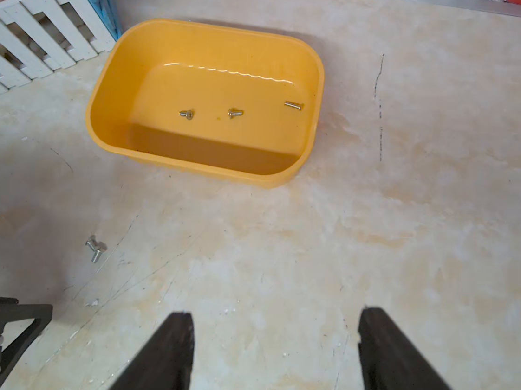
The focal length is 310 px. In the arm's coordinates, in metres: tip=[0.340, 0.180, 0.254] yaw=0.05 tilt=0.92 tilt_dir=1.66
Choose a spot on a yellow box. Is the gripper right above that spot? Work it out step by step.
Yellow box: pixel (177, 66)
Spot straight below the gripper: (284, 325)
Error right in the picture ≈ -0.140 m
Error up in the picture ≈ 0.291 m
Picture right, in the arm's axes = (cos(yaw), sin(yaw)) = (cos(0.05), sin(0.05)) = (0.999, 0.050)
Picture up, in the arm's axes = (-sin(yaw), cos(yaw)) = (-0.050, 0.999)
Move = error right × picture right + error up × picture up = -0.140 × (0.999, 0.050) + 0.291 × (-0.050, 0.999) = (-0.154, 0.284) m
New position = tip + move = (0.340, 0.180) + (-0.154, 0.284) = (0.186, 0.464) m
Distance to move = √((-0.154)² + 0.284²) = 0.323 m
Lined up (within 0.02 m)? 0.323 ≥ 0.02, so no
